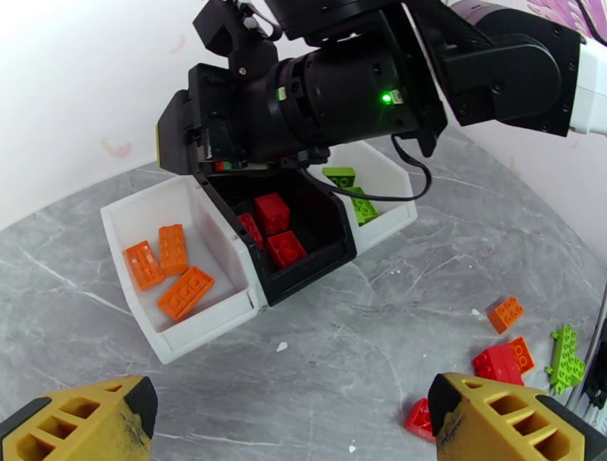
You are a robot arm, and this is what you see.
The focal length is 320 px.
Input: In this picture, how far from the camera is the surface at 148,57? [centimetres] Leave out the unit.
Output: 39.5
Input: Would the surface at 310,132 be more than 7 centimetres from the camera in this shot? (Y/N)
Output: Y
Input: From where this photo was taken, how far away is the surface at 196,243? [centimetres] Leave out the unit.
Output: 38.7
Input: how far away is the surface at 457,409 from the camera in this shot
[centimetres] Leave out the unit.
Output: 7.1
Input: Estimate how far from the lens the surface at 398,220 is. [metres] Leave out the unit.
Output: 0.396
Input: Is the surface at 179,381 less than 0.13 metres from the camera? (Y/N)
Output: N
